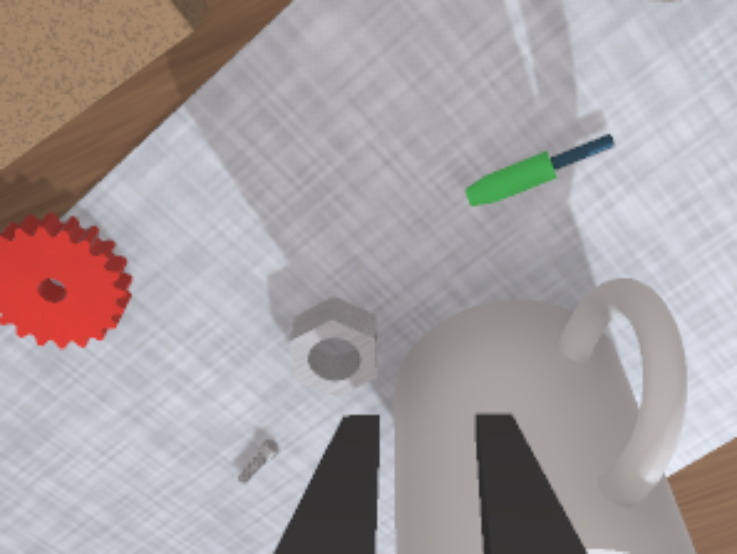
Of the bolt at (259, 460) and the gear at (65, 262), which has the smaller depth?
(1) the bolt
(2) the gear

2

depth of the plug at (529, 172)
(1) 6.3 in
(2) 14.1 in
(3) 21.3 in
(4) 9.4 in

4

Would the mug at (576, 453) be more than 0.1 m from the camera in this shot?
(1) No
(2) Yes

2

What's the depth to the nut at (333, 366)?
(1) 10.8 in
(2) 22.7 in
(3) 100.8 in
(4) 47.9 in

1

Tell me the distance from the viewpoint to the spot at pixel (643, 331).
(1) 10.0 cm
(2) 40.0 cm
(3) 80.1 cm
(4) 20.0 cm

4

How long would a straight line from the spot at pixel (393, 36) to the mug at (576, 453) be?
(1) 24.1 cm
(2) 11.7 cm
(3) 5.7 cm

2

